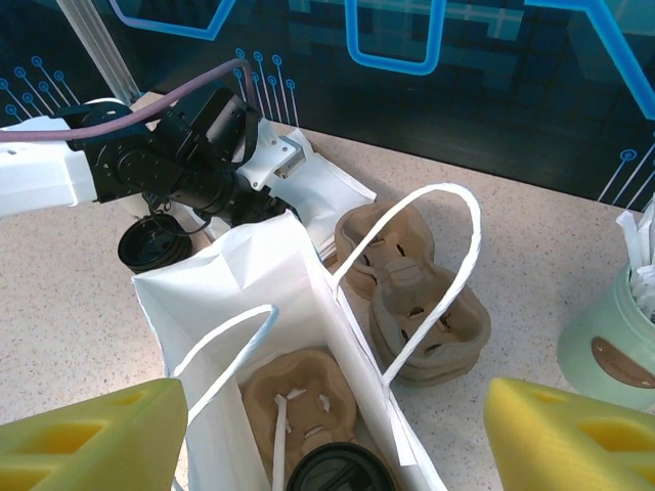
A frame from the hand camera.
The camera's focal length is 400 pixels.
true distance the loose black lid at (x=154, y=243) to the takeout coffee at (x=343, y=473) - 40.2 cm
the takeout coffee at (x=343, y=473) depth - 32.0 cm
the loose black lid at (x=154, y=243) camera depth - 56.3 cm
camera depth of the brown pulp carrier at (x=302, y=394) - 45.3 cm
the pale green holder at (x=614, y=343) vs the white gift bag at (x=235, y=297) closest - the white gift bag
